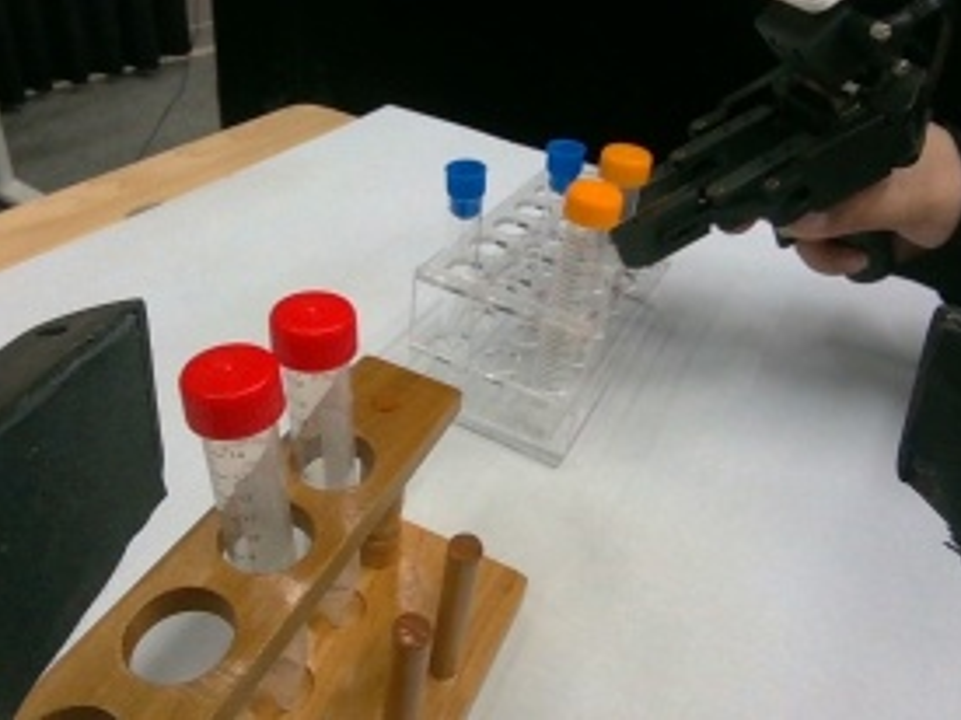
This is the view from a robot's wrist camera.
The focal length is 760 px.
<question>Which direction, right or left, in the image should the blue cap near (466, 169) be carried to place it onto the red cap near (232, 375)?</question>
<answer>left</answer>
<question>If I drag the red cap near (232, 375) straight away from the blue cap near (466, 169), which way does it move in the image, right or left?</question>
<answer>left</answer>
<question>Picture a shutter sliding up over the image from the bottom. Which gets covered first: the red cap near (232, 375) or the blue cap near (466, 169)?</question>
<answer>the red cap</answer>
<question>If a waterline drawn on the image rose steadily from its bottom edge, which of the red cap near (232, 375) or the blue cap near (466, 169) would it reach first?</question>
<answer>the red cap</answer>
